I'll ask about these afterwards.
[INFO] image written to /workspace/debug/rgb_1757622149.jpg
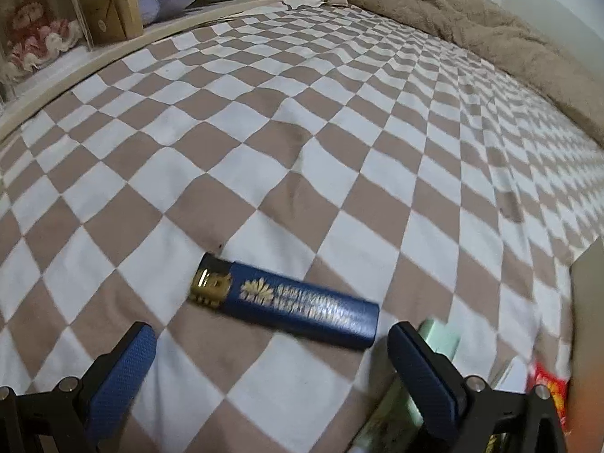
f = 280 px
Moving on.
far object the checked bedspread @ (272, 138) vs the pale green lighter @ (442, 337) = checked bedspread
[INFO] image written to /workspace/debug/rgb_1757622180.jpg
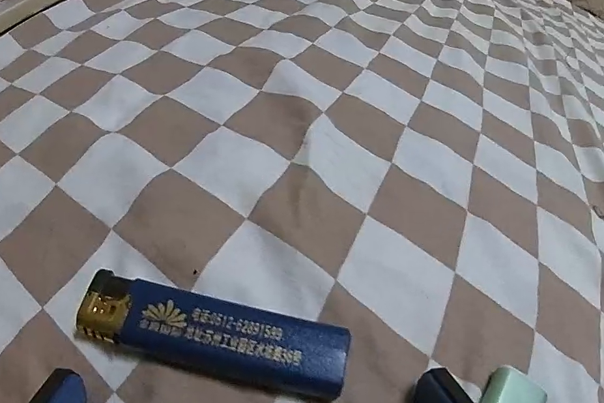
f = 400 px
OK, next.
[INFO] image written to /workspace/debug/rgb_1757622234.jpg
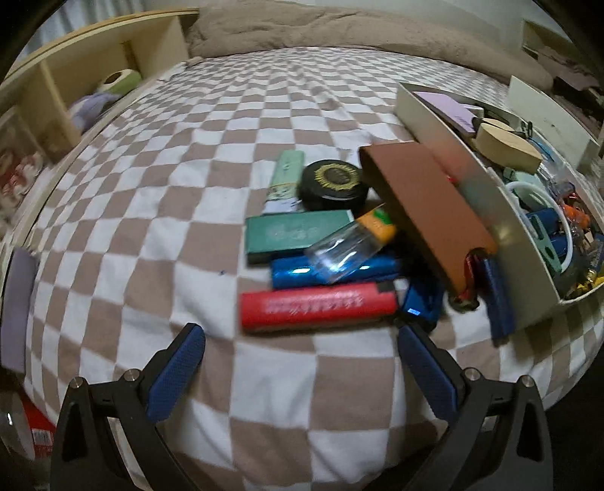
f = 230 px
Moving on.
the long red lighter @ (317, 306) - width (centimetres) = 1.9
